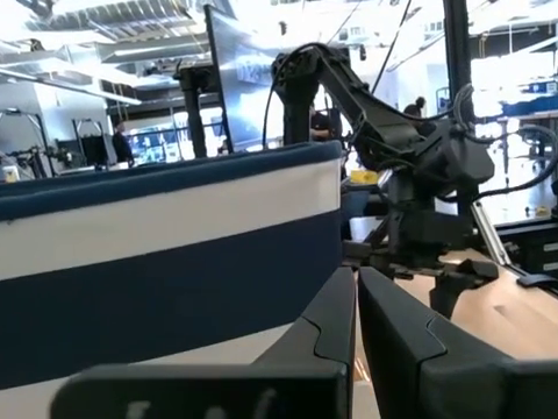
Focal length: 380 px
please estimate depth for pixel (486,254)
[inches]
27.6

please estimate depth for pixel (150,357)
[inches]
8.0

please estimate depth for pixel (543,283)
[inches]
21.3

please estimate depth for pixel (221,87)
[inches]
46.1

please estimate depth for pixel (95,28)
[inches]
161.5

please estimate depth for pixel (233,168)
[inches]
7.5

